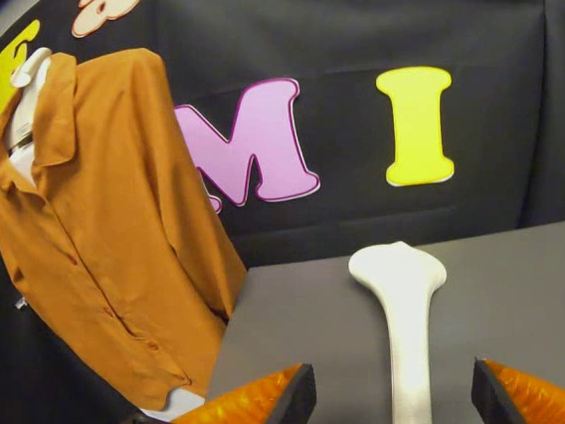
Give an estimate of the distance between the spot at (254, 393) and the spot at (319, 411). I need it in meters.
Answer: 0.184 meters
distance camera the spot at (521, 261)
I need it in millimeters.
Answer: 323 millimeters
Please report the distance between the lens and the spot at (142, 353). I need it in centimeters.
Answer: 43.3 centimeters
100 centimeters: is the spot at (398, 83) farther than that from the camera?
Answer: no
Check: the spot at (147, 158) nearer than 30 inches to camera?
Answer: yes
